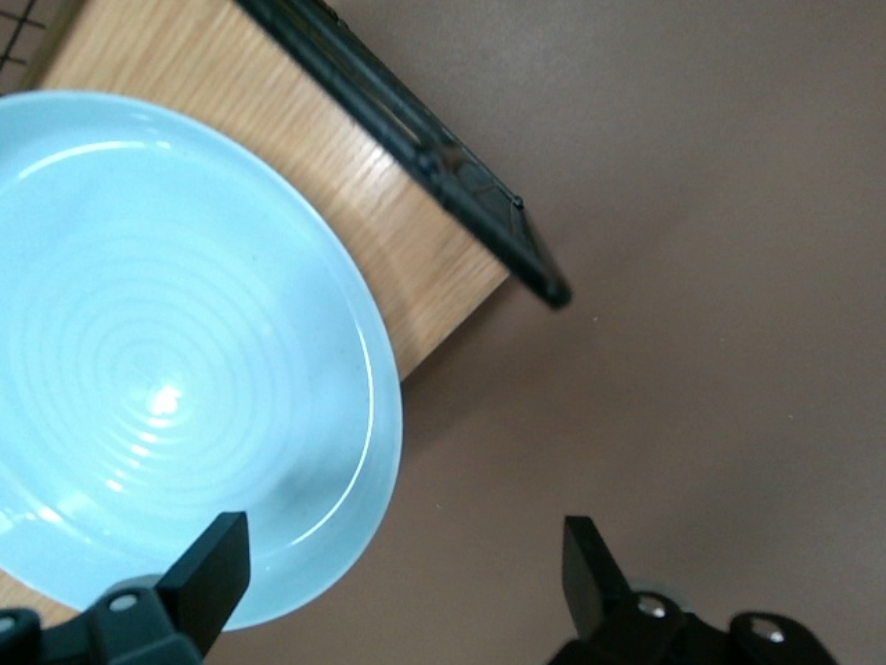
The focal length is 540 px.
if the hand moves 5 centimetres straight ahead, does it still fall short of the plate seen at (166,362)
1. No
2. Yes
1
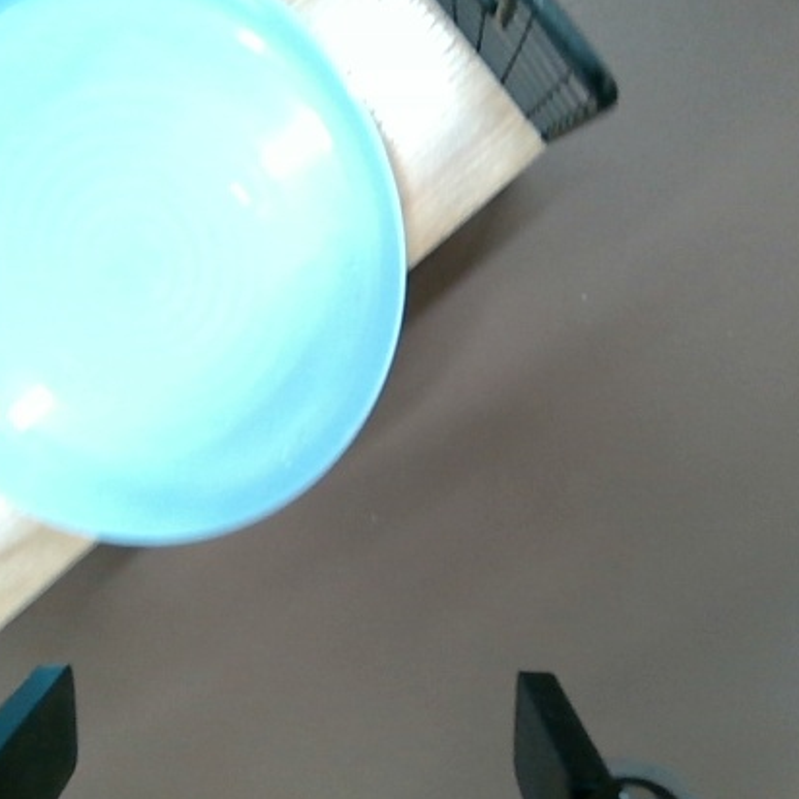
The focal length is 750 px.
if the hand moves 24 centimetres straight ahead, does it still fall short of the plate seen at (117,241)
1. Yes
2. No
2
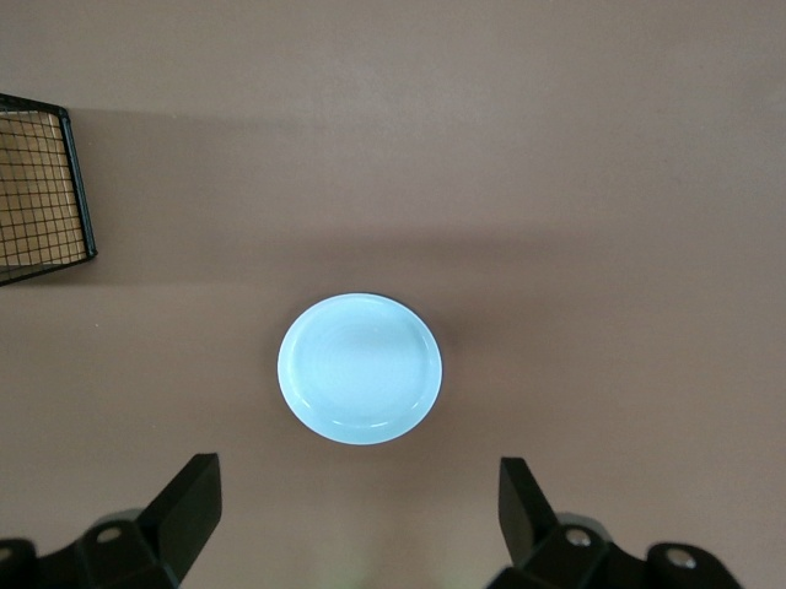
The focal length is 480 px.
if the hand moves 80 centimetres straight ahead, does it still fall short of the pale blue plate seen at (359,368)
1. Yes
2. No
2
